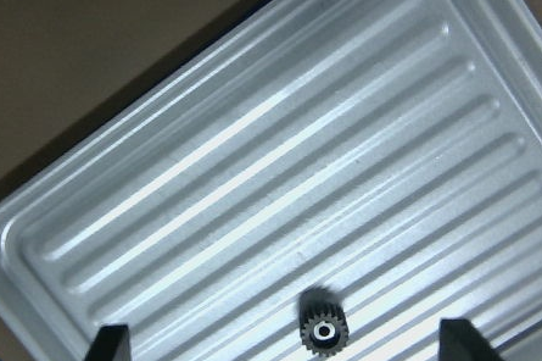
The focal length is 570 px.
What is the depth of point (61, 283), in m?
0.265
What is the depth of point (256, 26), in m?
0.236
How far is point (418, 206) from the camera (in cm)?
24.9
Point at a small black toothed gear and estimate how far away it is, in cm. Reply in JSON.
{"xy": [323, 318], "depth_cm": 25.7}
